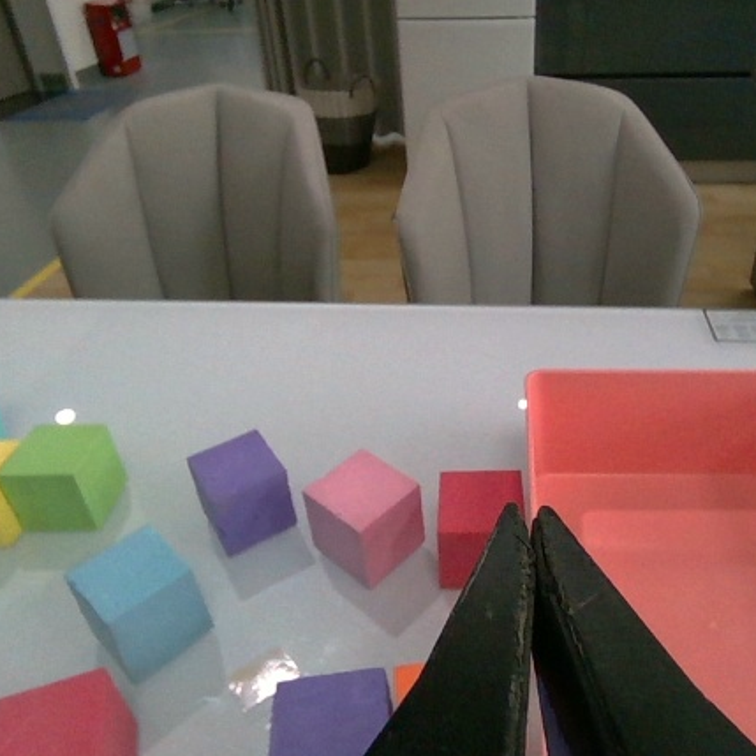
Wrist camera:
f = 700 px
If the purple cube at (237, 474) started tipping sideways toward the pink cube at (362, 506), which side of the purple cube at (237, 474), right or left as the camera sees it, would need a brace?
Right
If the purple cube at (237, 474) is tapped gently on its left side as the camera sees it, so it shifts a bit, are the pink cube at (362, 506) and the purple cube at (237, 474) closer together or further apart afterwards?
Closer together
